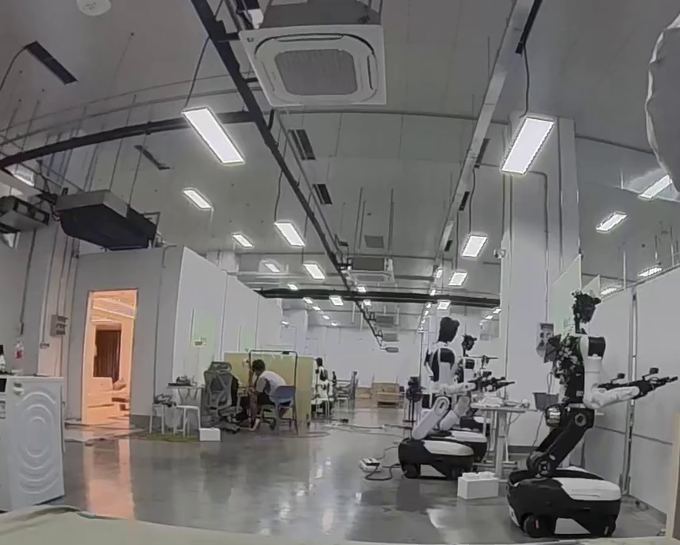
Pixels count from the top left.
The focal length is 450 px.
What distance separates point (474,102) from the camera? I'd say 6.6 metres.
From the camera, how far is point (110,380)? Point (110,380) sits about 7.5 metres away.
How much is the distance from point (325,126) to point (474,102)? Roughly 2.6 metres in a straight line.
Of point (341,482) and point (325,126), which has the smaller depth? Point (341,482) is the nearer one.
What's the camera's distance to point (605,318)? I'd estimate 3.7 metres.
